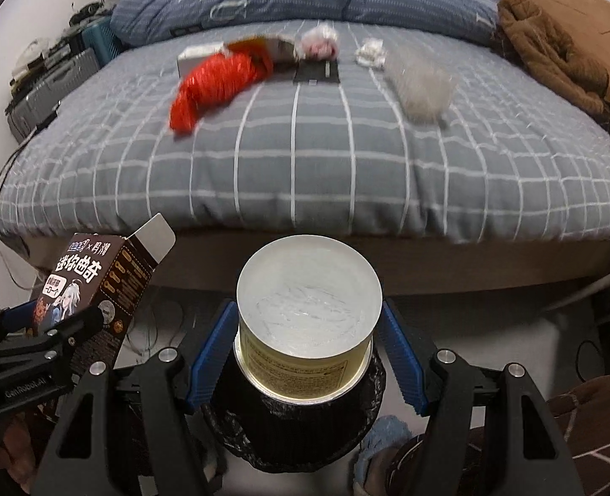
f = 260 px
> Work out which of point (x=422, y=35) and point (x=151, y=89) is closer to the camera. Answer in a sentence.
Pretty sure it's point (x=151, y=89).
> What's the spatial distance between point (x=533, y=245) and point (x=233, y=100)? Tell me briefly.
About 448 mm, straight-line.
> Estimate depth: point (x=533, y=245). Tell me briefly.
Maybe 270 mm.
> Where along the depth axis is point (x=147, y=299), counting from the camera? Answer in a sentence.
The depth is 690 mm.
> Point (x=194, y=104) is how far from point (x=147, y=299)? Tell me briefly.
About 682 mm apart.
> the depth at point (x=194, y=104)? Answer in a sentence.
Point (x=194, y=104) sits about 214 mm away.
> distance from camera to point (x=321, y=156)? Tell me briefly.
Looks like 204 mm.
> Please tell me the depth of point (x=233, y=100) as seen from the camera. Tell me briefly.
Somewhere near 253 mm.
